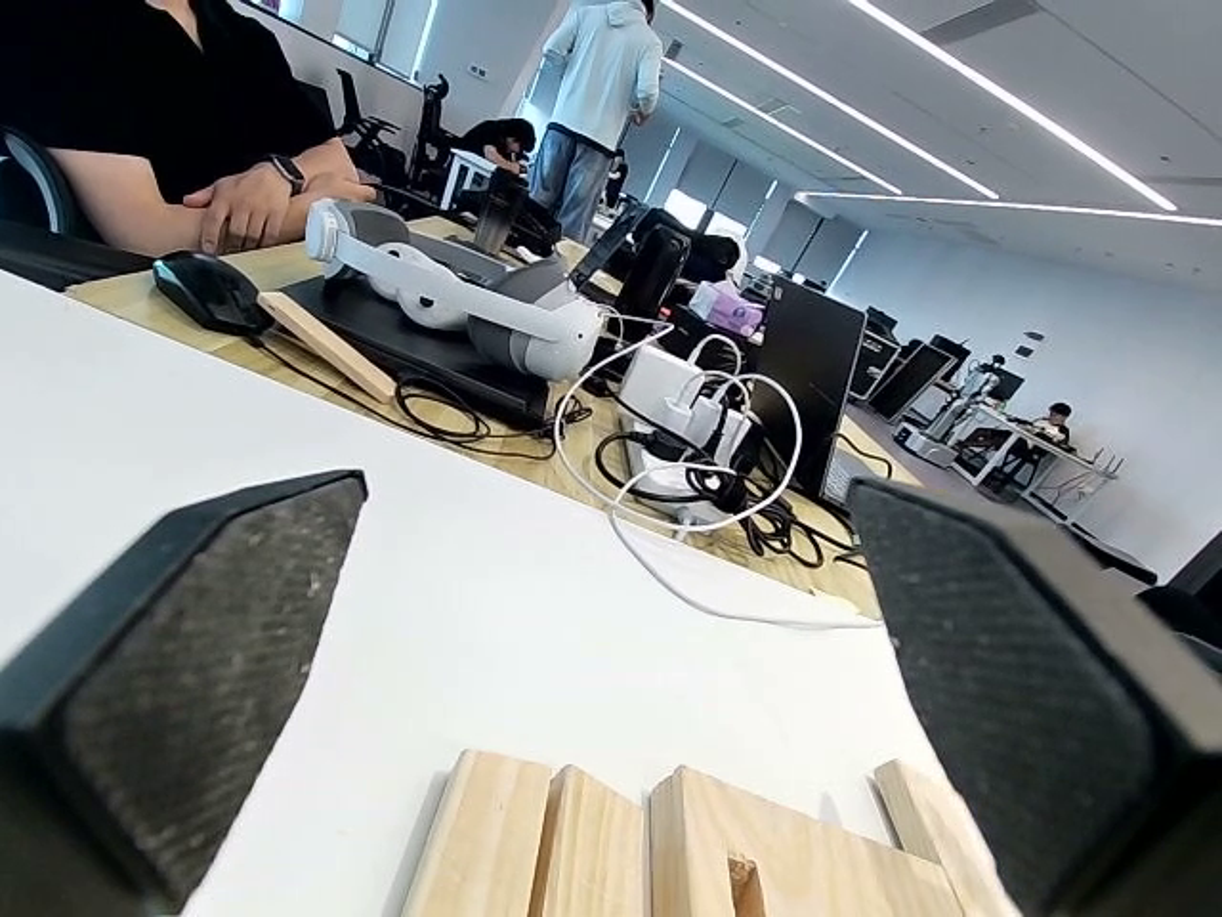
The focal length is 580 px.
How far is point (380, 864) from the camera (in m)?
0.192
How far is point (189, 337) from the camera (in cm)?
42.6
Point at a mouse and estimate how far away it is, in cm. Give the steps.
Location: (197, 281)
Edges: (167, 256), (261, 331)
Size in the image = sqrt((261 - 167)^2 + (331 - 256)^2) = 120 px
Real size ≈ 9.8 cm
Depth = focal length * real size / size in the image = 580 * 9.8 / 120 = 47.4 cm
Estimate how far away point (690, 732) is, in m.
0.300
